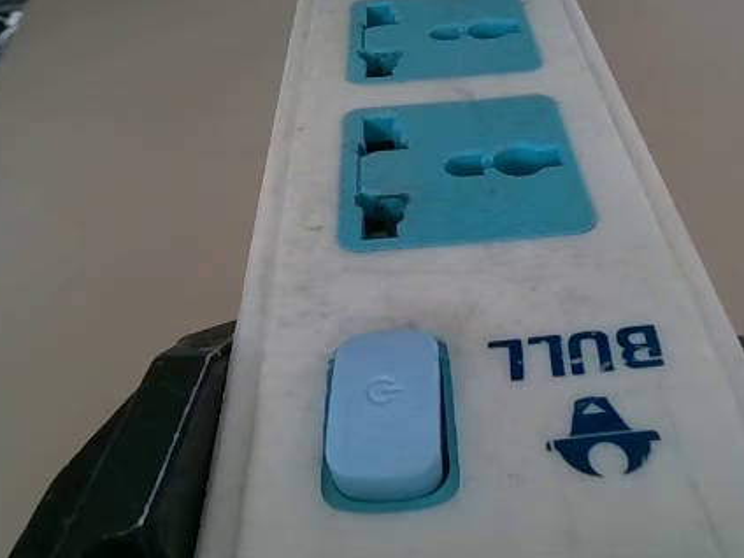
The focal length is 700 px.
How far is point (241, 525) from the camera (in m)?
0.063
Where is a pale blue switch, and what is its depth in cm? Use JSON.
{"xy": [381, 413], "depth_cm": 6.7}
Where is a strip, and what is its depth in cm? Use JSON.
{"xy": [458, 207], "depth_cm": 9.2}
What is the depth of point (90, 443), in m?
0.068
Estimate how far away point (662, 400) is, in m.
0.069
